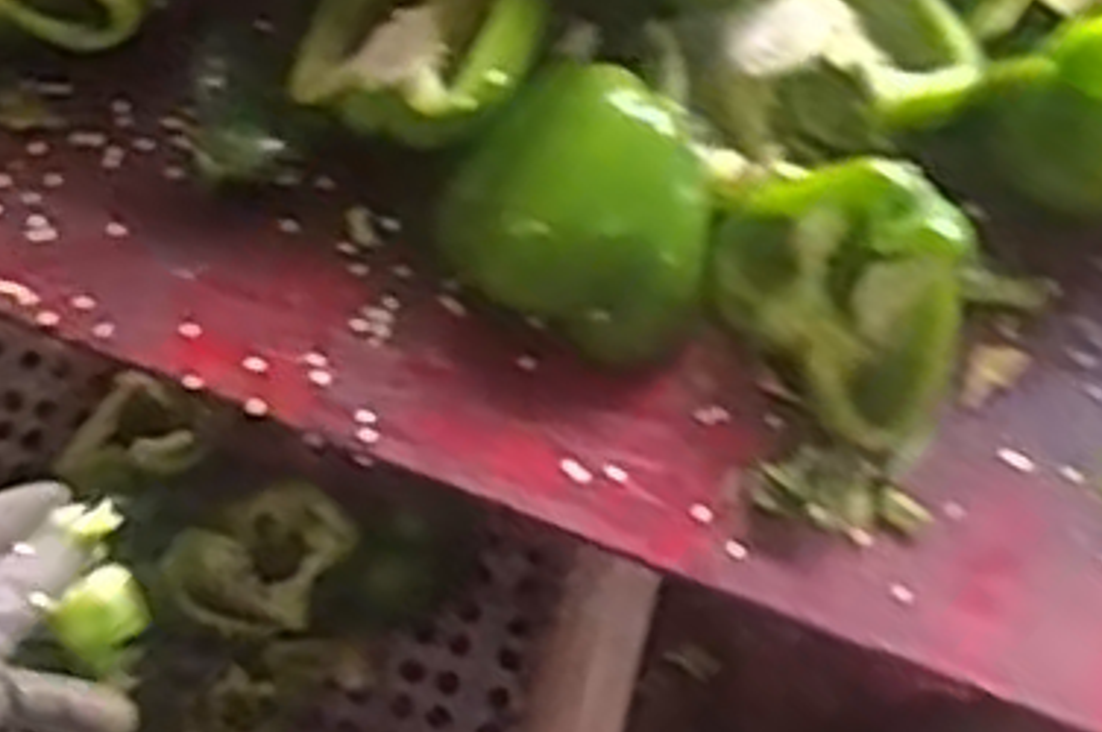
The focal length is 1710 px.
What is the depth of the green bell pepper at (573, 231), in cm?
54.5
